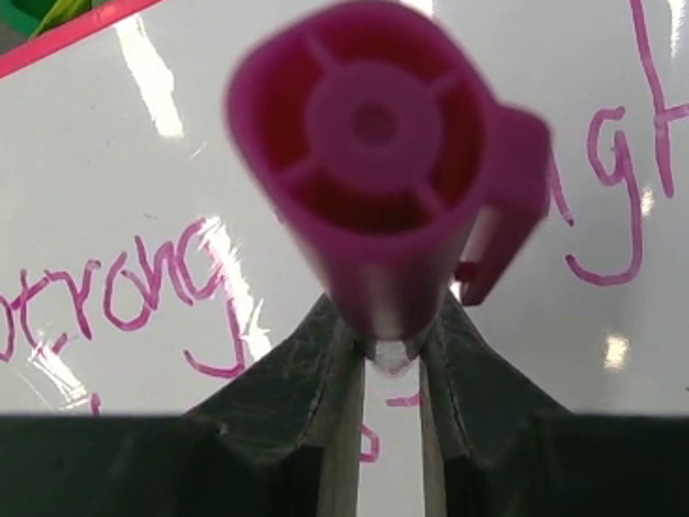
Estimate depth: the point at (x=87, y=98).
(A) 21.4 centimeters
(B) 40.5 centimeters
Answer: A
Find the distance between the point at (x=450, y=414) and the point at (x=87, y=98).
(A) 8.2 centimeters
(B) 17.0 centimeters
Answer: B
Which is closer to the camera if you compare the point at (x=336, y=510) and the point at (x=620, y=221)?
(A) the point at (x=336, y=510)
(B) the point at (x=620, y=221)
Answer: A
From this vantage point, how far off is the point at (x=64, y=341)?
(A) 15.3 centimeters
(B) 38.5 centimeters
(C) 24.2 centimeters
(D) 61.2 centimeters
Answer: C
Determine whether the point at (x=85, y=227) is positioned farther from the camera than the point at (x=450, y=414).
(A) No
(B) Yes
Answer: B
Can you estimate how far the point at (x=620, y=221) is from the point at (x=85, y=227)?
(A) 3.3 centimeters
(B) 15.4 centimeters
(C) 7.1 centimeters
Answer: B
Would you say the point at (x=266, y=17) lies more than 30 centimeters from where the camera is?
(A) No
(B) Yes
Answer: A
